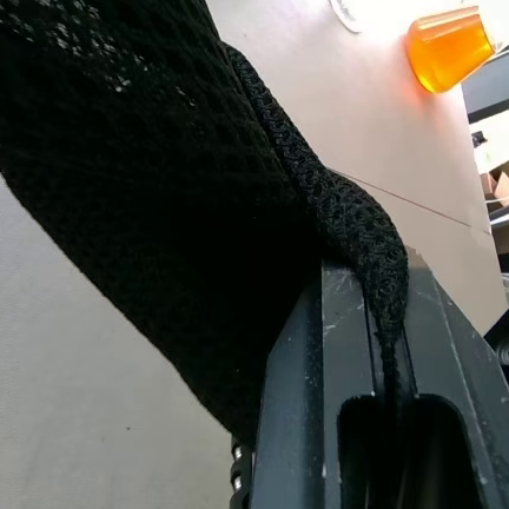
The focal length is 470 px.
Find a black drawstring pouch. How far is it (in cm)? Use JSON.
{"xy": [145, 144], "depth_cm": 6.4}
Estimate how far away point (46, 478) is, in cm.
15.5
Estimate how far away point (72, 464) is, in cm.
16.2
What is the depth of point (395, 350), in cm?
6.3
